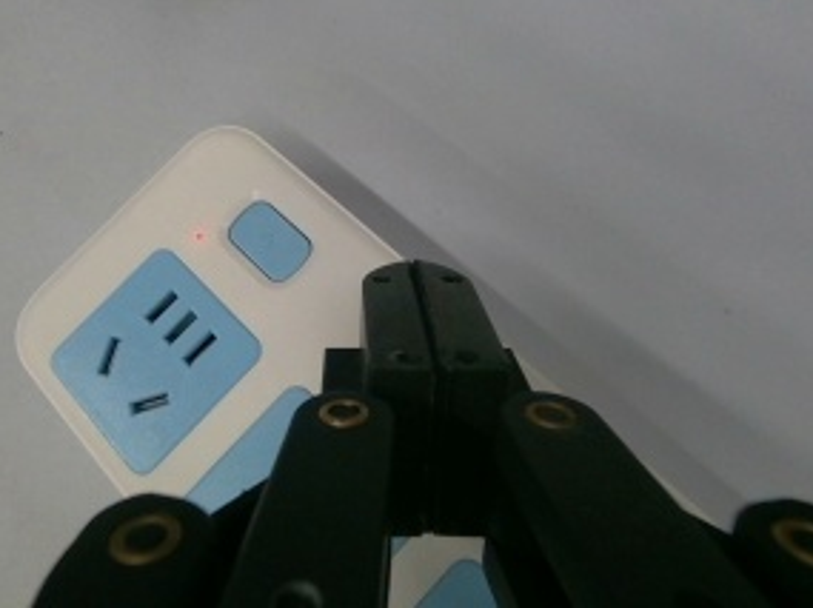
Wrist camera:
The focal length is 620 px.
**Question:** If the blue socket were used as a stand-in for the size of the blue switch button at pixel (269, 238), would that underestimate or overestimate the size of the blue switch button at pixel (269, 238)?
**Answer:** overestimate

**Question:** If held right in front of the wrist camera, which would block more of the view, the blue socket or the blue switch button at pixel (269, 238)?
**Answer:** the blue socket

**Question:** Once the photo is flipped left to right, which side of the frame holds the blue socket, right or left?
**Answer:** right

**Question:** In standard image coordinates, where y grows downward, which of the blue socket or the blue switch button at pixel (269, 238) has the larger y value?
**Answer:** the blue socket

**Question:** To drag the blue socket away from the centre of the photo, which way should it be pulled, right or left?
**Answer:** left

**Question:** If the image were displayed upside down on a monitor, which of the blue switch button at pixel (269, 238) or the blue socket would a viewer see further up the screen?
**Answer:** the blue socket

